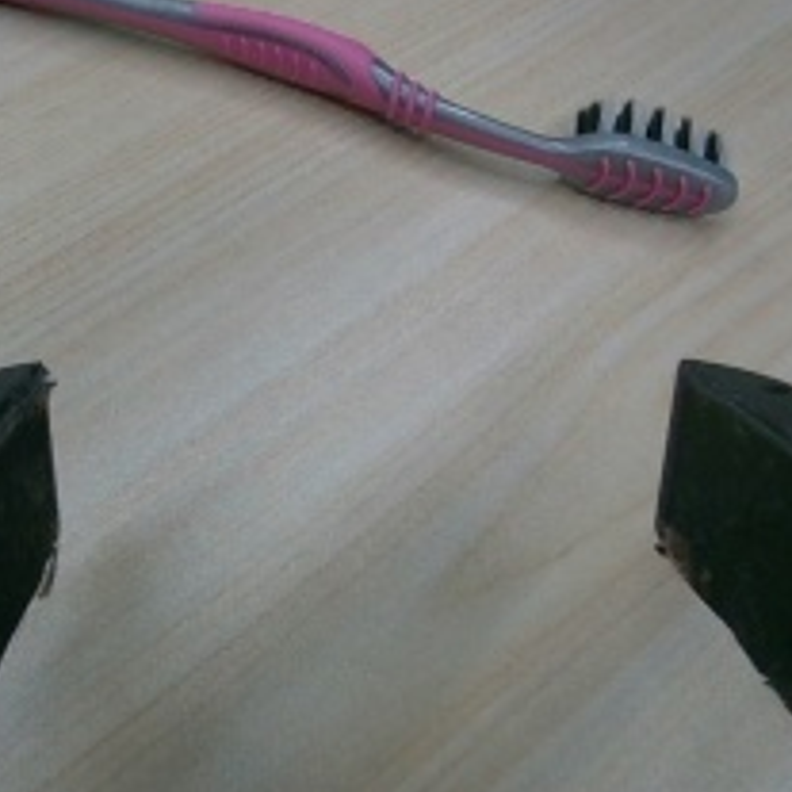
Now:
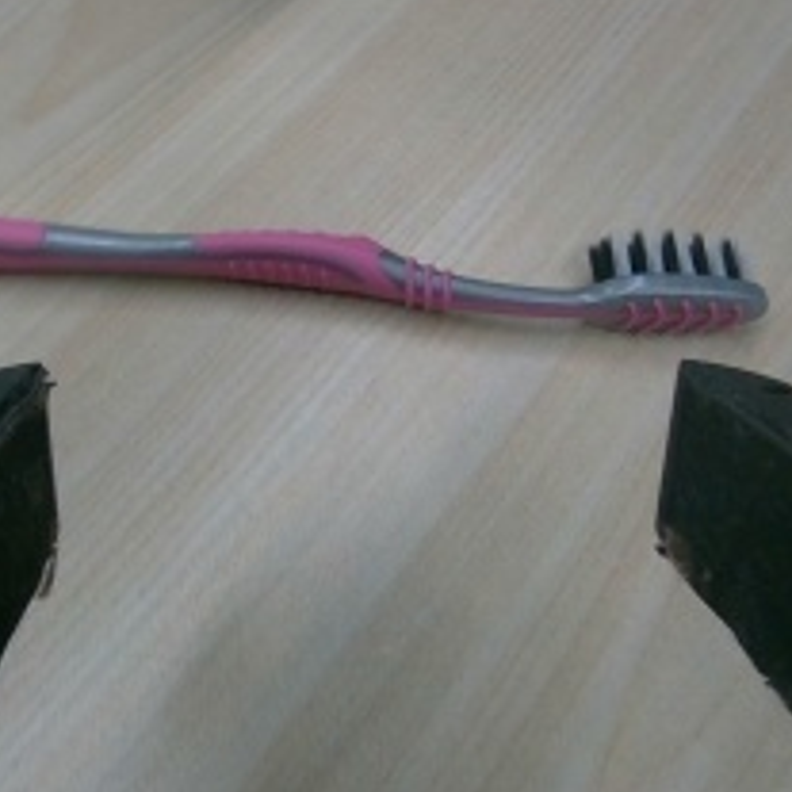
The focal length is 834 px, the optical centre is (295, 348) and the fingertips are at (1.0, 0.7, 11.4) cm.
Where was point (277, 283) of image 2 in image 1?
[267, 71]
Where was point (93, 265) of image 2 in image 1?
[90, 9]
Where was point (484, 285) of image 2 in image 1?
[464, 111]
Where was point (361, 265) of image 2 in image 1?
[352, 67]
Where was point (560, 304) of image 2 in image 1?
[535, 147]
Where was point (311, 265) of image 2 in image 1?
[304, 56]
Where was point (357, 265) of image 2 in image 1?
[348, 66]
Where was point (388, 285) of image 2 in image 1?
[374, 92]
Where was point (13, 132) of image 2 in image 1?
out of view
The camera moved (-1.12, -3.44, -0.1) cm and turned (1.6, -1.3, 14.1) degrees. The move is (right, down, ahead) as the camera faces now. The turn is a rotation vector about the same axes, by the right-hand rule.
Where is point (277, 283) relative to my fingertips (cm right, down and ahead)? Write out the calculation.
In image 1: (267, 71)
Lens distortion: small
Corrected for the turn = (267, 71) rotated by (-1.6, 1.3, -14.1) degrees = (223, 109)
Parallax in y = 109 − 283 = -174 px
Pixels from centre = 109 − 348 = -239 px
Depth = (focal length × move down − pixels from centre × move ahead) ÷ parallax = (834 × (-3.44) − (-239) × (-0.1)) ÷ (-174) = (-2868.96 − 23.9) ÷ (-174) = -2892.86 ÷ (-174) = 16.6 cm
Right of the camera = (x − centre x) × depth ÷ focal length = (277 − 295) × 16.6 ÷ 834 = -0.4 cm
Down from the camera = (y − centre y) × depth ÷ focal length = (283 − 348) × 16.6 ÷ 834 = -1.3 cm
From the fingertips = (right, down, depth) − fingertips = (-0.4, -1.3, 16.6) − (1.0, 0.7, 11.4) = (-1.4, -2.0, 5.2) cm
Between the fingers? no
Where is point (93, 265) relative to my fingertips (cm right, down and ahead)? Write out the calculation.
In image 1: (90, 9)
Lens distortion: small
Corrected for the turn = (90, 9) rotated by (-1.6, 1.3, -14.1) degrees = (40, 94)
Parallax in y = 94 − 265 = -171 px
Pixels from centre = 94 − 348 = -254 px
Depth = (focal length × move down − pixels from centre × move ahead) ÷ parallax = (834 × (-3.44) − (-254) × (-0.1)) ÷ (-171) = (-2868.96 − 25.4) ÷ (-171) = -2894.36 ÷ (-171) = 16.9 cm
Right of the camera = (x − centre x) × depth ÷ focal length = (93 − 295) × 16.9 ÷ 834 = -4.1 cm
Down from the camera = (y − centre y) × depth ÷ focal length = (265 − 348) × 16.9 ÷ 834 = -1.7 cm
From the fingertips = (right, down, depth) − fingertips = (-4.1, -1.7, 16.9) − (1.0, 0.7, 11.4) = (-5.1, -2.4, 5.5) cm
Between the fingers? no
